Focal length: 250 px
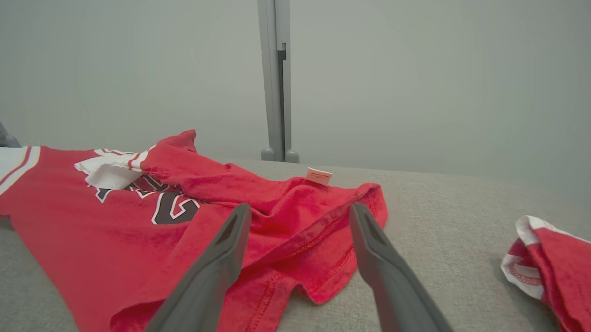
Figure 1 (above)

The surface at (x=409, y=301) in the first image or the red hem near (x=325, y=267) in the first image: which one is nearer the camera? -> the surface at (x=409, y=301) in the first image
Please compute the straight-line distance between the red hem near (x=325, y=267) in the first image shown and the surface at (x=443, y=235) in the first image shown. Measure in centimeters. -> around 12.6 cm
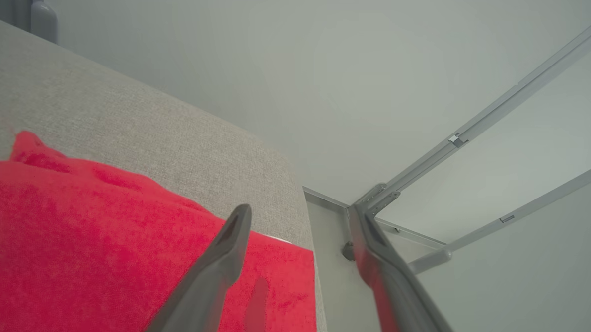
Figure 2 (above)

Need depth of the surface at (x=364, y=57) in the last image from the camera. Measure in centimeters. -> around 56.9 cm
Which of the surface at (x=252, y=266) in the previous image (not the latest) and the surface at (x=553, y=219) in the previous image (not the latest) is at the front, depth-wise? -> the surface at (x=252, y=266) in the previous image (not the latest)
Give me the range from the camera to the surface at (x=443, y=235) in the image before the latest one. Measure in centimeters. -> around 22.9 cm
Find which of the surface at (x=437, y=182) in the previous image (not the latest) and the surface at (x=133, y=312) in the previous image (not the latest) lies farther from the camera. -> the surface at (x=437, y=182) in the previous image (not the latest)
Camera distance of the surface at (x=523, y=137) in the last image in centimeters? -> around 72.2 cm
